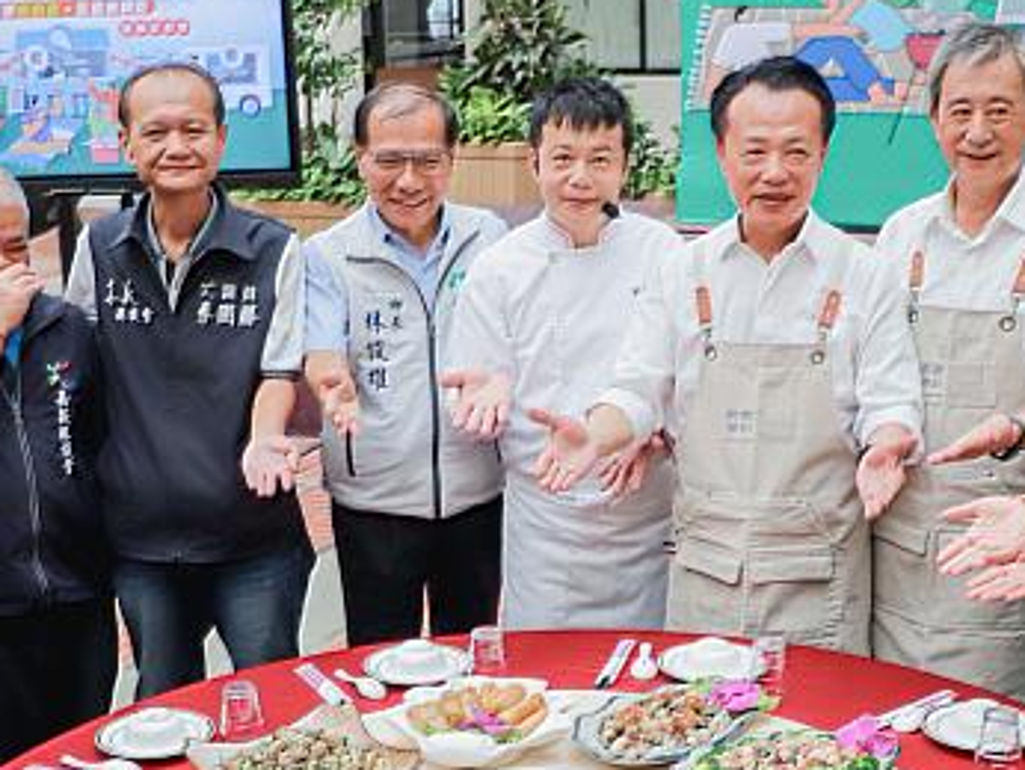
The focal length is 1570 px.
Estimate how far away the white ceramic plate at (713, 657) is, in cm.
322.9
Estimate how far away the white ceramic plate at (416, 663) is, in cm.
325.4
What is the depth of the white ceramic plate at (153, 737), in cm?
292.0
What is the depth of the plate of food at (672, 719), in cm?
287.3
